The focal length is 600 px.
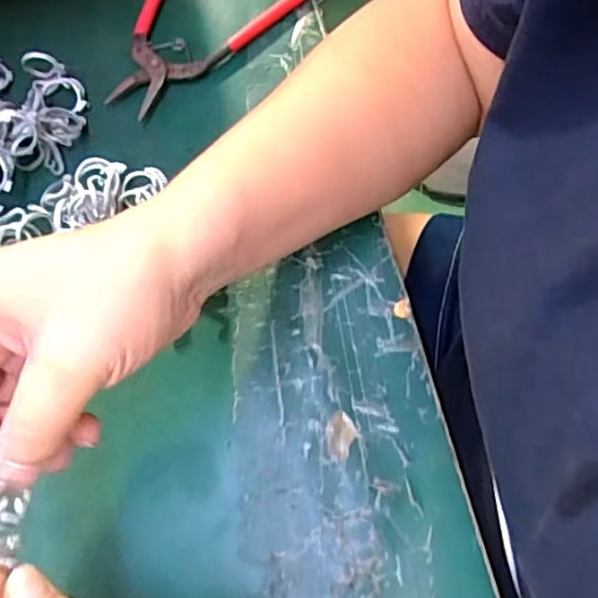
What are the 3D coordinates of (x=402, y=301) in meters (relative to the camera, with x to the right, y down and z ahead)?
(0.053, 0.001, 0.306)

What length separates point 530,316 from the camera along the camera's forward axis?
20.1 centimetres

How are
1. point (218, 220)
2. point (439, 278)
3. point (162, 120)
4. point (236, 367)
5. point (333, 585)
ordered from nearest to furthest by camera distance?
1. point (218, 220)
2. point (333, 585)
3. point (236, 367)
4. point (162, 120)
5. point (439, 278)

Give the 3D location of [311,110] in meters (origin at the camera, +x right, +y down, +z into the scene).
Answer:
(0.006, -0.085, 0.266)

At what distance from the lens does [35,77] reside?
36.6 centimetres

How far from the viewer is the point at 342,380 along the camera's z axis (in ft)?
0.962

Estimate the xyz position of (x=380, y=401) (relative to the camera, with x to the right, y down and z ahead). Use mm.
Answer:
(39, 48, 290)

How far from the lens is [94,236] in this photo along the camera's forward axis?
221mm

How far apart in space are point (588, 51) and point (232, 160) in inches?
5.48

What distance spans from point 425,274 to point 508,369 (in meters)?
0.244

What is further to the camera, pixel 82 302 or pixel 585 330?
pixel 82 302

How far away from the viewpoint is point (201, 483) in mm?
286

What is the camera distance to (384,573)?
0.267 meters

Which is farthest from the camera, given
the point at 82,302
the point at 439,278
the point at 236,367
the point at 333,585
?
the point at 439,278

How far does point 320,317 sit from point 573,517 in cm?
15.2

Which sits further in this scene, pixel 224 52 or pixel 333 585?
pixel 224 52

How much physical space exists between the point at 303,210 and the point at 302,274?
0.059m

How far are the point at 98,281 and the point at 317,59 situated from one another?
0.478 ft

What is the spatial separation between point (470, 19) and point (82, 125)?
0.733 ft

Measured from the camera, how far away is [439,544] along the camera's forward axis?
0.874ft

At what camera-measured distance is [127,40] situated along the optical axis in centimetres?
37.6

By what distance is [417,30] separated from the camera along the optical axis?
0.279m

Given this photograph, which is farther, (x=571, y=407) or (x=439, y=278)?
(x=439, y=278)
